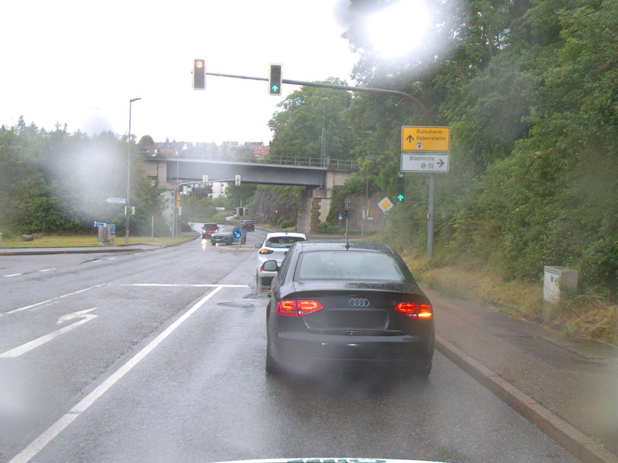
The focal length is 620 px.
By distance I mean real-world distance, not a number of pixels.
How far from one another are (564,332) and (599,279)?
1806 millimetres

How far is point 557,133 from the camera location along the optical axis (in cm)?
1277

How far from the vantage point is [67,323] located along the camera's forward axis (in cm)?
1003

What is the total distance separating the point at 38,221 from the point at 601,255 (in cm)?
5538

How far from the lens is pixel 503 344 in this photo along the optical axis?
327 inches

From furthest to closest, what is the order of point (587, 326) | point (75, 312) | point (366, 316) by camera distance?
point (75, 312) → point (587, 326) → point (366, 316)

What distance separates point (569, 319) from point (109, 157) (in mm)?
59005

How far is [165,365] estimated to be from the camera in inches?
273

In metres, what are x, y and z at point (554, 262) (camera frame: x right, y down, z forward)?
(4.85, 0.59, 12.39)

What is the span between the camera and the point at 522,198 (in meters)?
14.1

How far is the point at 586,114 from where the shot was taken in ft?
41.2

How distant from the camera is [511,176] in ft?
57.0

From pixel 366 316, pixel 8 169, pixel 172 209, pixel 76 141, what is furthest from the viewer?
pixel 172 209

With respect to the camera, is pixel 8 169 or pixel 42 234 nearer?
pixel 42 234

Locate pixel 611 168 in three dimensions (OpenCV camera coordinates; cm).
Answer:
(503, -100, 1041)

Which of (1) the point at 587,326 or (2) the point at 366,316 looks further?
(1) the point at 587,326

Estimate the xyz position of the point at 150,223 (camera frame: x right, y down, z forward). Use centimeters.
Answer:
(-1608, -73, 6292)

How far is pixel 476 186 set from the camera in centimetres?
1871

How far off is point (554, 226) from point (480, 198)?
763 cm

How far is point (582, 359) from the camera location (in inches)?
293

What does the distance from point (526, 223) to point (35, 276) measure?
49.0 ft

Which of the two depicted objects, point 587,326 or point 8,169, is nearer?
point 587,326

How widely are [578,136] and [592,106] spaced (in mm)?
1058
